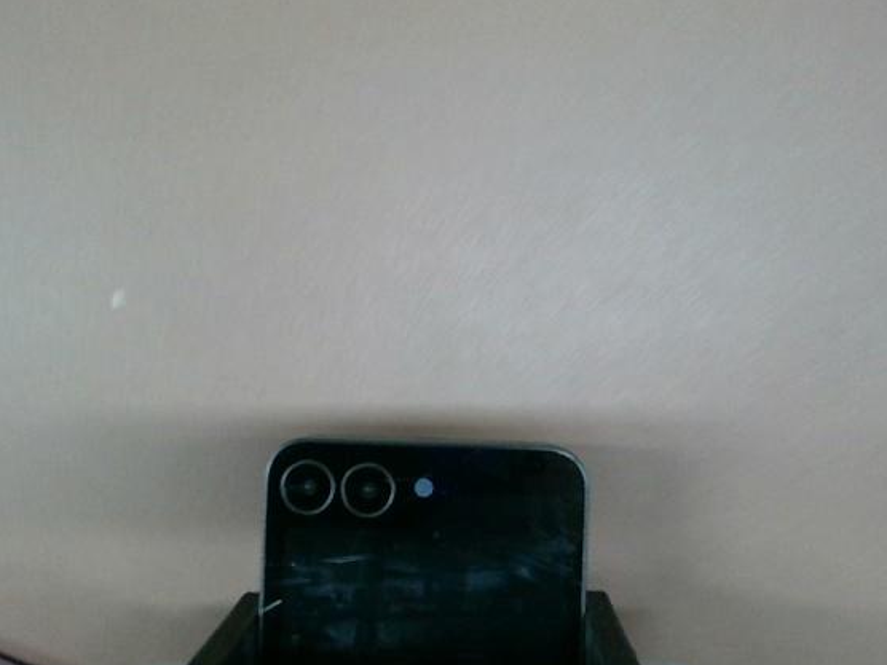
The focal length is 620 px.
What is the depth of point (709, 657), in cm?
16.6
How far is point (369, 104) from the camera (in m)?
0.163
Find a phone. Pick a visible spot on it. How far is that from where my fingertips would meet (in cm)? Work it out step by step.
Where the fingertips would meet: pixel (424, 615), depth ≈ 16.4 cm
Phone: pixel (423, 594), depth ≈ 13.9 cm
Ahead = object depth − fingertip depth = 13.9 − 16.4 = -2.5 cm
Right of the fingertips ≈ 0.1 cm
Down from the fingertips ≈ -1.4 cm
Straight-line distance = √(ahead² + right² + down²) = √((-2.5)² + 0.1² + (-1.4)²) = 2.9 cm
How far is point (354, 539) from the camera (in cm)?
14.0
